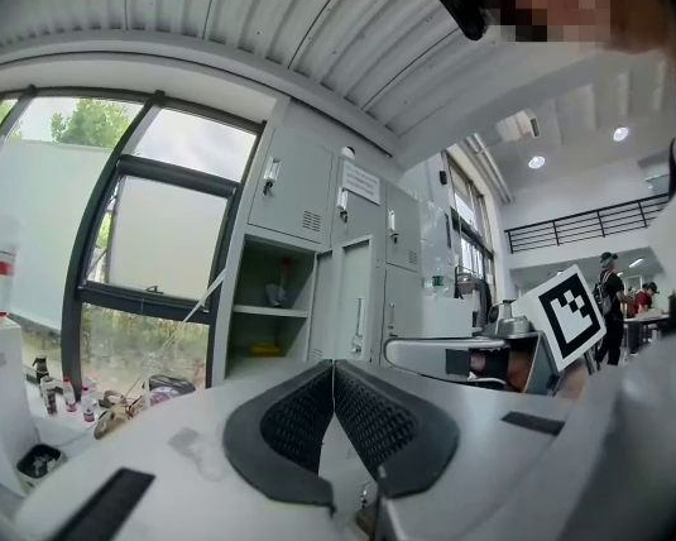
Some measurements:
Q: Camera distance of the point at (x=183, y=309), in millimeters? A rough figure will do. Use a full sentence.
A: In camera coordinates, the point at (x=183, y=309) has a depth of 899 mm.
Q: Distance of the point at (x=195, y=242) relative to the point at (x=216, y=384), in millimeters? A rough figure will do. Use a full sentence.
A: From the point at (x=216, y=384) to the point at (x=195, y=242) it is 992 mm.
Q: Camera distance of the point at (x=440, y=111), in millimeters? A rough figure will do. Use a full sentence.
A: From the viewpoint of this photo, the point at (x=440, y=111) is 1280 mm away.
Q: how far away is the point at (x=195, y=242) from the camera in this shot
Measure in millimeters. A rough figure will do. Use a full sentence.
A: The camera is separated from the point at (x=195, y=242) by 1035 mm.
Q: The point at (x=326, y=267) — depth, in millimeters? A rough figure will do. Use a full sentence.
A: The camera is separated from the point at (x=326, y=267) by 603 mm.
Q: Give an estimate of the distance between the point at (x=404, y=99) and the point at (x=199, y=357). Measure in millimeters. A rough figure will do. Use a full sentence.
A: The segment joining the point at (x=404, y=99) and the point at (x=199, y=357) has a length of 2543 mm.
